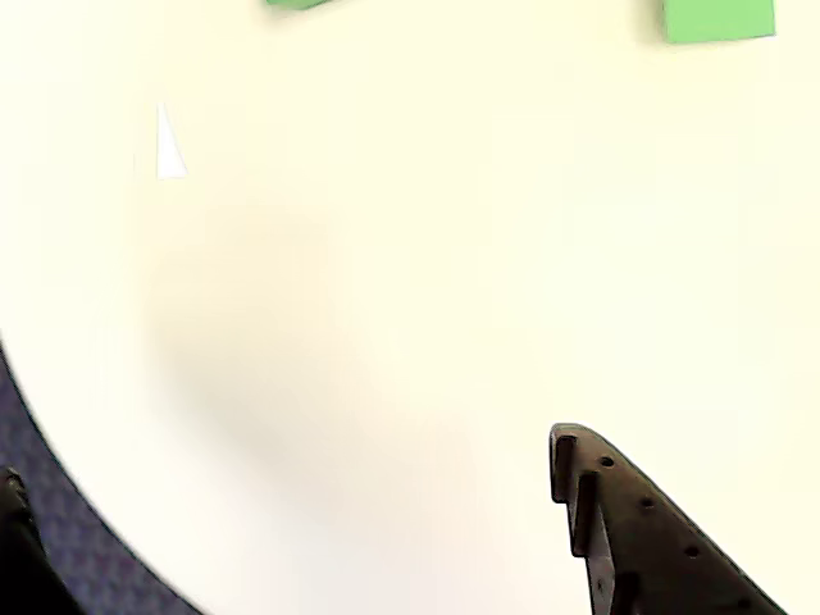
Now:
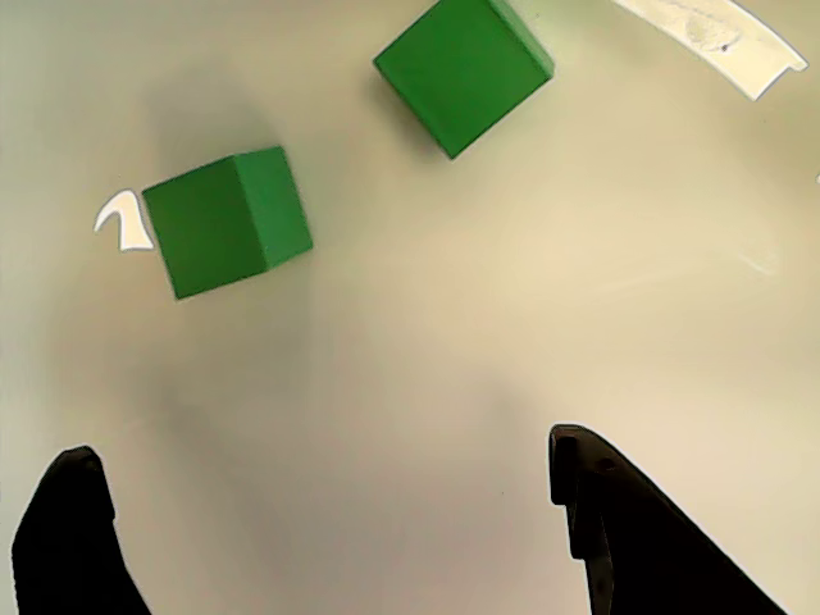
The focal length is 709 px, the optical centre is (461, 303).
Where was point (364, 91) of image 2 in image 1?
out of view
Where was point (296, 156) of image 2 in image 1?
out of view
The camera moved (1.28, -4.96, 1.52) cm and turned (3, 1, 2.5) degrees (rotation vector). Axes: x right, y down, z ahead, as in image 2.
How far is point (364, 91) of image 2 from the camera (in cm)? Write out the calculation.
Match in image 1: out of view, so can't triangulate
Estimated depth: about 13.4 cm
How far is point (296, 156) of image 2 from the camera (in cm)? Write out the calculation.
Match in image 1: out of view, so can't triangulate
Estimated depth: about 13.9 cm
